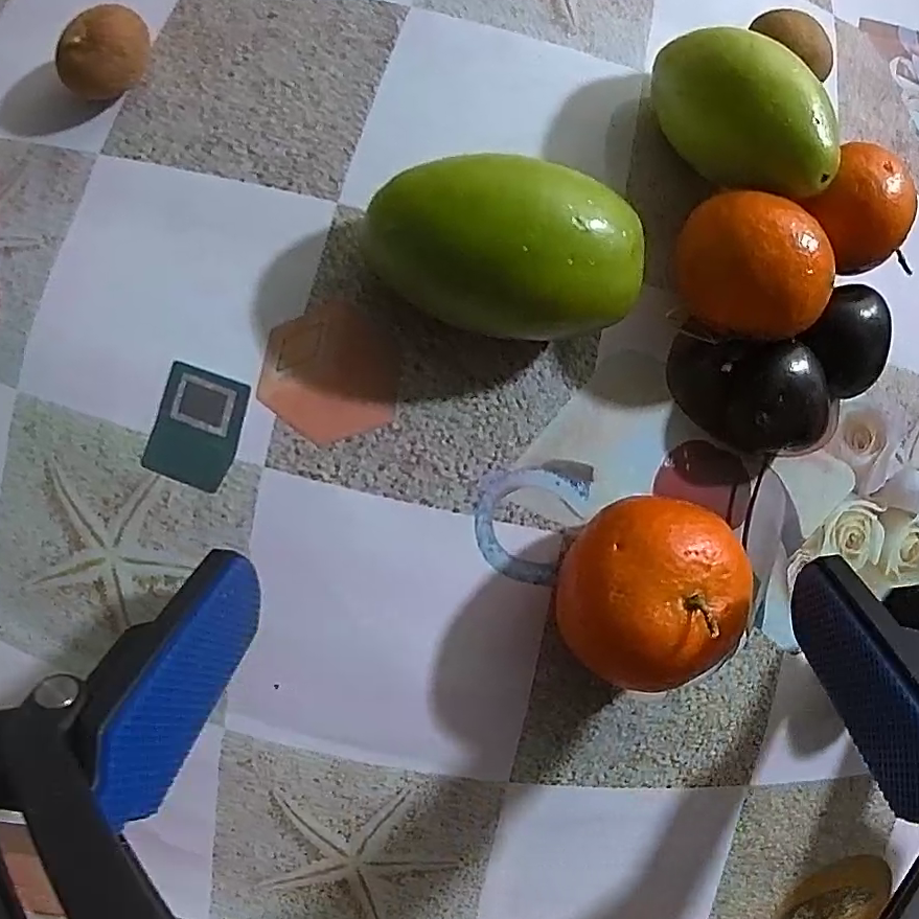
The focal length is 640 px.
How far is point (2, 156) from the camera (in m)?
0.125
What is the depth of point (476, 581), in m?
0.135
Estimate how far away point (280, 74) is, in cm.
14.4
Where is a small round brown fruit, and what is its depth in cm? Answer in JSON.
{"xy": [99, 48], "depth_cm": 11.5}
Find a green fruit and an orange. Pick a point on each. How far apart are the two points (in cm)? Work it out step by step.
Green fruit: pixel (506, 247), depth ≈ 11.6 cm
Orange: pixel (750, 260), depth ≈ 12.6 cm
Offset in the image plane ≈ 5.0 cm
Depth offset = 12.6 − 11.6 = 1.0 cm
Total distance = √(offset in the image plane² + depth offset²) = √(5.0² + 1.0²) = 5.1 cm
